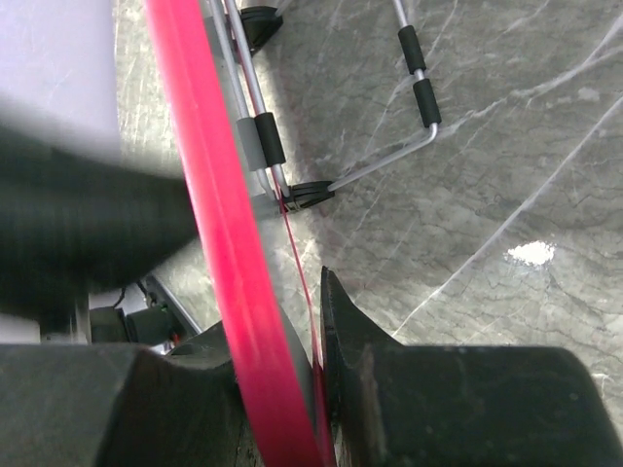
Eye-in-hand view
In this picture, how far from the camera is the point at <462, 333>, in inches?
It's 9.4 inches away.

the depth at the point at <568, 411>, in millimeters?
Roughly 30 millimeters from the viewpoint.

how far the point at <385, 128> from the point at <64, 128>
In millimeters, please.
Best guess: 653 millimeters.

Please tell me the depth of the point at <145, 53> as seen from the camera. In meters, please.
About 0.541 meters.

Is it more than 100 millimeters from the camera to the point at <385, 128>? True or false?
True.

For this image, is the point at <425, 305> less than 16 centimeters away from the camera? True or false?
False.

